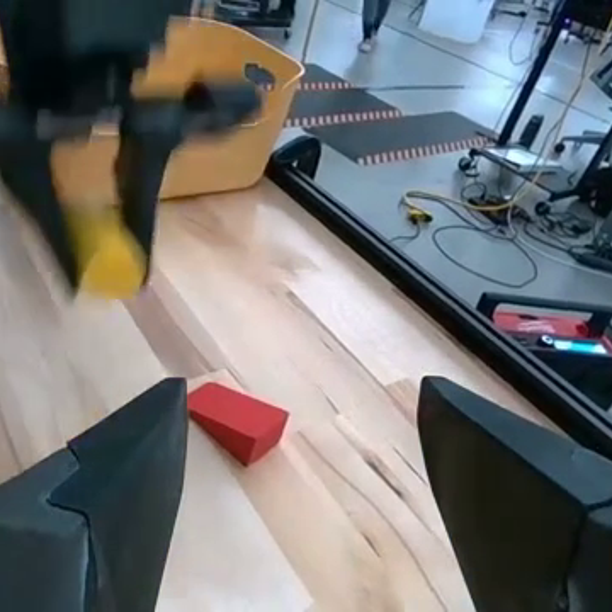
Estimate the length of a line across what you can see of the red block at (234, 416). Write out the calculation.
Actual span: about 3.2 cm
Endpoints: (222, 446), (243, 394)
Apparent span = sqrt((243 - 222)^2 + (446 - 394)^2) = 56 px
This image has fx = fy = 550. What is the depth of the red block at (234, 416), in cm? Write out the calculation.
Distance from the camera = focal length * actual span / apparent span = 550 * 3.2 / 56 = 31.4 cm
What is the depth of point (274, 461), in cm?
31.4
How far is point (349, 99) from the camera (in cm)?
387.6
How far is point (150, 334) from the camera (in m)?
0.377
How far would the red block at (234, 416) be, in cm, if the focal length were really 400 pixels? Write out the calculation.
Distance from the camera = focal length * actual span / apparent span = 400 * 3.2 / 56 = 22.9 cm
